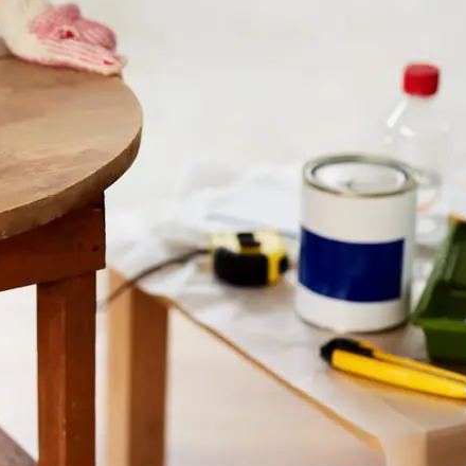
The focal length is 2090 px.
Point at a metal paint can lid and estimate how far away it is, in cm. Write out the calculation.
Location: (360, 176)
Endpoints: (303, 172), (416, 179)
Apparent size = sqrt((416 - 303)**2 + (179 - 172)**2) = 113 px
Physical size ~ 9.9 cm
Depth = focal length * physical size / apparent size = 2090 * 9.9 / 113 = 183.1 cm
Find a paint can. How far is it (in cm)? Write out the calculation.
Location: (355, 242)
Endpoints: (351, 330), (361, 155)
Apparent size = sqrt((361 - 351)**2 + (330 - 155)**2) = 175 px
Physical size ~ 15.1 cm
Depth = focal length * physical size / apparent size = 2090 * 15.1 / 175 = 180.3 cm
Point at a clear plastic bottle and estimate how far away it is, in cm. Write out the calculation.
Location: (420, 144)
Endpoints: (412, 64), (431, 242)
Apparent size = sqrt((431 - 412)**2 + (242 - 64)**2) = 179 px
Physical size ~ 17.8 cm
Depth = focal length * physical size / apparent size = 2090 * 17.8 / 179 = 207.8 cm
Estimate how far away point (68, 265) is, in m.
1.61
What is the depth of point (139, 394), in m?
2.04
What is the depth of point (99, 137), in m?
1.63
